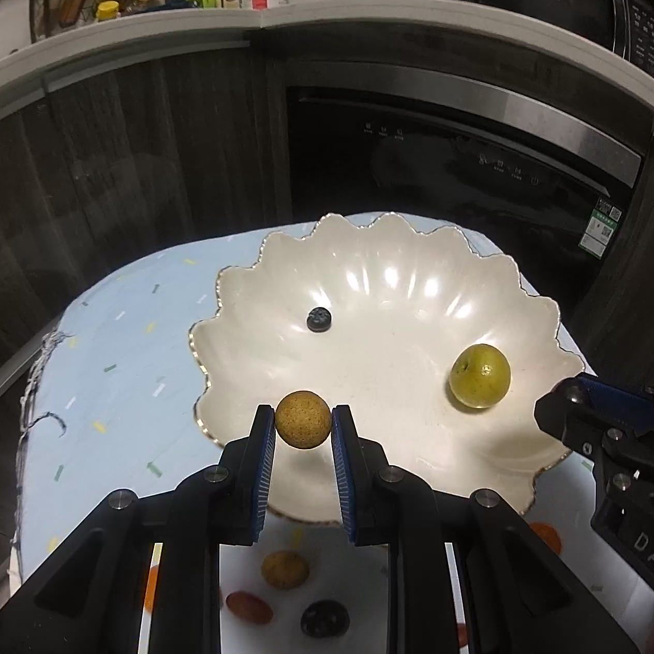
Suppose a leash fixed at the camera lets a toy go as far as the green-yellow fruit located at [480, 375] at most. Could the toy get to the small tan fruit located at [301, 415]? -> Yes
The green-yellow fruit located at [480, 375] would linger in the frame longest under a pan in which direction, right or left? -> Right
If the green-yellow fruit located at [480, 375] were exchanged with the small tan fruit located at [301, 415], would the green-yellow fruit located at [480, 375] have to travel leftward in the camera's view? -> Yes
